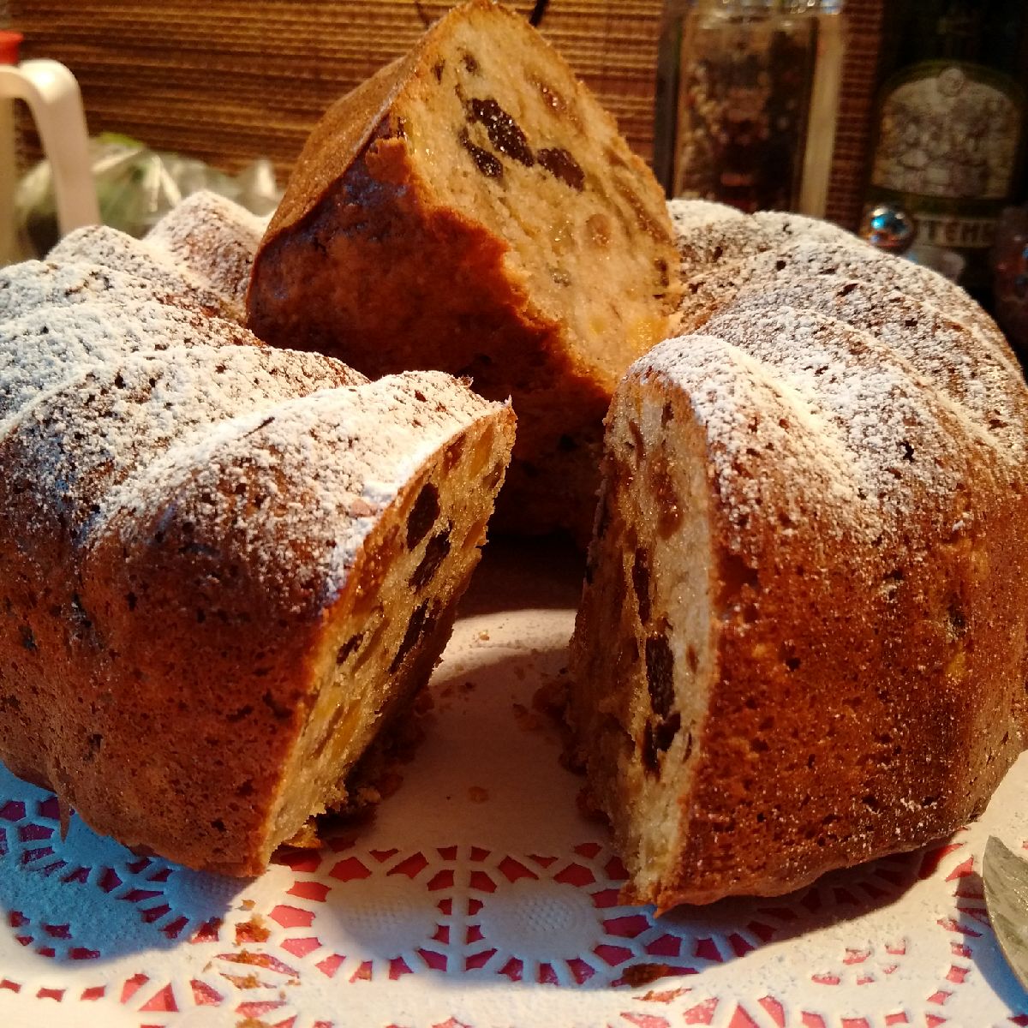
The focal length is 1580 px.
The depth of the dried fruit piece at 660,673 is 271 mm.
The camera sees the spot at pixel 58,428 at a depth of 277 mm.
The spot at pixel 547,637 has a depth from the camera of 349 mm.
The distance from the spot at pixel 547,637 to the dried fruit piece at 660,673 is 80 mm.
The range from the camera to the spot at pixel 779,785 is 257 mm.
